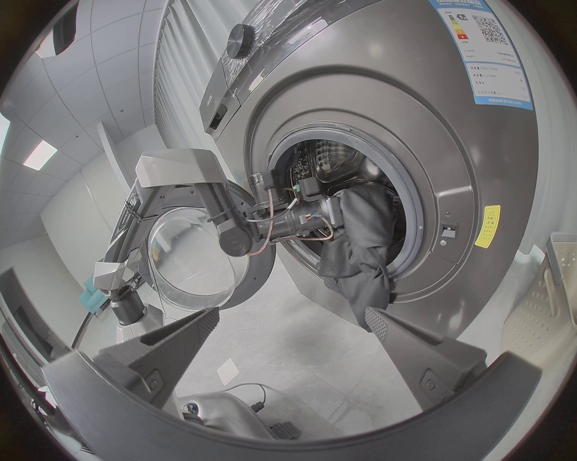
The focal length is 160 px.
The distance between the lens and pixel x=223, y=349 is 60 cm.
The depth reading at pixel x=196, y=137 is 153 cm.
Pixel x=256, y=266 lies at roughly 45 cm from the camera.
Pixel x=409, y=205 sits 16 cm from the camera.
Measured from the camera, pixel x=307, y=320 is 59 cm away.
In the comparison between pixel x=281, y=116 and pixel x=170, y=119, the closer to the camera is pixel x=281, y=116.
